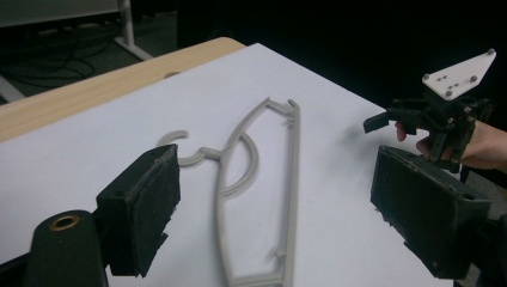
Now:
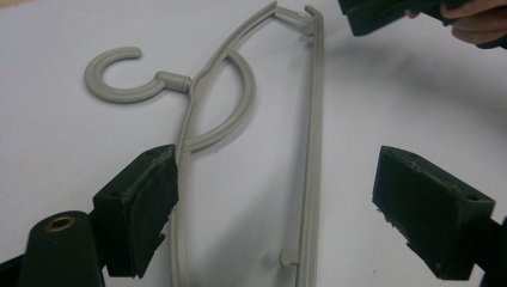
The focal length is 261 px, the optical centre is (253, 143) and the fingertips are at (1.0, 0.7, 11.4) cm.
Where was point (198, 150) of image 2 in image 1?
[227, 195]
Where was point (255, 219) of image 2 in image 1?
[261, 233]
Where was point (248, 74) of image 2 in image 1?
[253, 148]
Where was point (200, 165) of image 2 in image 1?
[228, 204]
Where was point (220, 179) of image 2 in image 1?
[240, 212]
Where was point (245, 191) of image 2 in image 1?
[255, 219]
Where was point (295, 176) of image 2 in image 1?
[283, 210]
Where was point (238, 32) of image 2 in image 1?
[247, 119]
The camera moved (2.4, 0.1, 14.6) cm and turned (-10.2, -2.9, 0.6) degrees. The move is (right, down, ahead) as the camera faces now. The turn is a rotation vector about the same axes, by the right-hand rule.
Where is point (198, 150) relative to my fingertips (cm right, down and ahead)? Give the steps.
Match in image 1: (227, 195)
Lens distortion: small
Without the rotation = (227, 195) rotated by (10.2, 2.9, -0.6) degrees = (241, 148)
Disparity in x = 241 − 198 = 43 px
Pixels from centre = 241 − 253 = -12 px
Depth = (focal length × move right − pixels from centre × move ahead) / disparity = (261 × 2.4 − (-12) × 14.6) / 43 = (626.4 − (-175.2)) / 43 = 801.6 / 43 = 18.6 cm
Right of the camera = (x − centre x) × depth / focal length = (198 − 253) × 18.6 / 261 = -3.9 cm
Down from the camera = (y − centre y) × depth / focal length = (150 − 143) × 18.6 / 261 = 0.5 cm
Offset = (right, down, depth) − fingertips = (-3.9, 0.5, 18.6) − (1.0, 0.7, 11.4) = (-4.9, -0.2, 7.2) cm
Between the fingers? no
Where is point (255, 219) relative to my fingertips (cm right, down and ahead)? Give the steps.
Match in image 1: (261, 233)
Lens distortion: small
Without the rotation = (261, 233) rotated by (10.2, 2.9, -0.6) degrees = (274, 184)
Disparity in y = 184 − 219 = -35 px
Pixels from centre = 184 − 143 = 41 px
Depth = (focal length × move down − pixels from centre × move ahead) / disparity = (261 × 0.1 − 41 × 14.6) / (-35) = (26.1 − 598.6) / (-35) = -572.5 / (-35) = 16.4 cm
Right of the camera = (x − centre x) × depth / focal length = (255 − 253) × 16.4 / 261 = 0.1 cm
Down from the camera = (y − centre y) × depth / focal length = (219 − 143) × 16.4 / 261 = 4.8 cm
Offset = (right, down, depth) − fingertips = (0.1, 4.8, 16.4) − (1.0, 0.7, 11.4) = (-0.9, 4.1, 5.0) cm
Between the fingers? no
